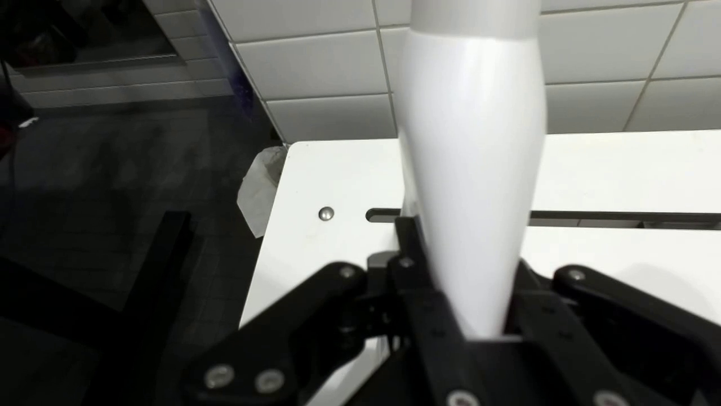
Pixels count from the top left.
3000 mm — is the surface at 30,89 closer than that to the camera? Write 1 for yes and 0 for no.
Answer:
1
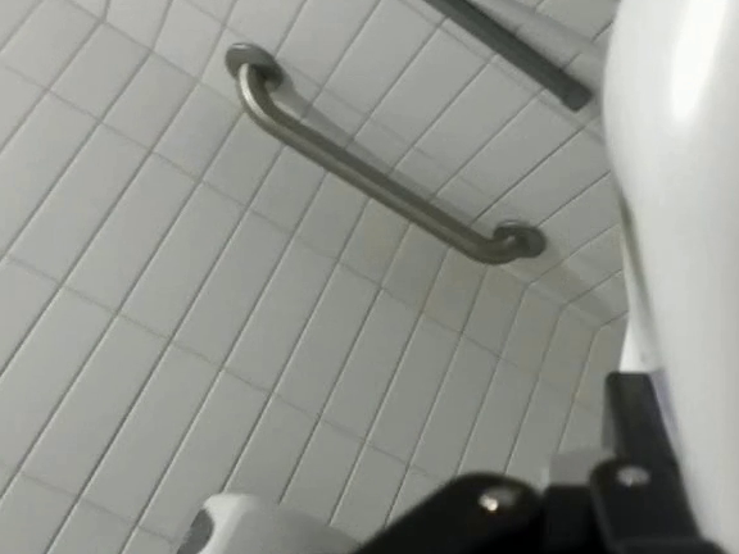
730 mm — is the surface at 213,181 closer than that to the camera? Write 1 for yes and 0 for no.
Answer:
0
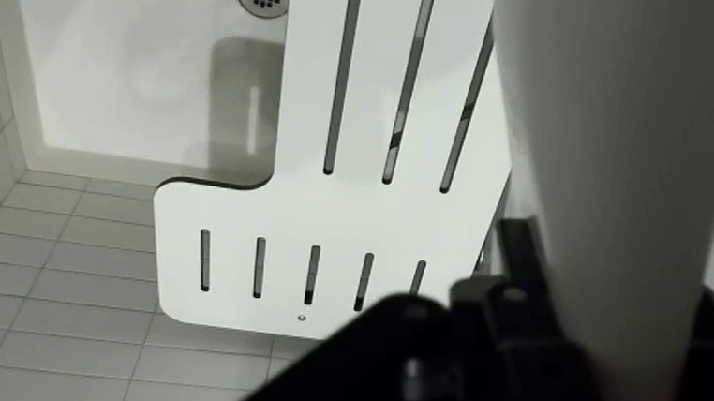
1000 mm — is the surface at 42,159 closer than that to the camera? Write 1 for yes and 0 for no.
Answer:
0
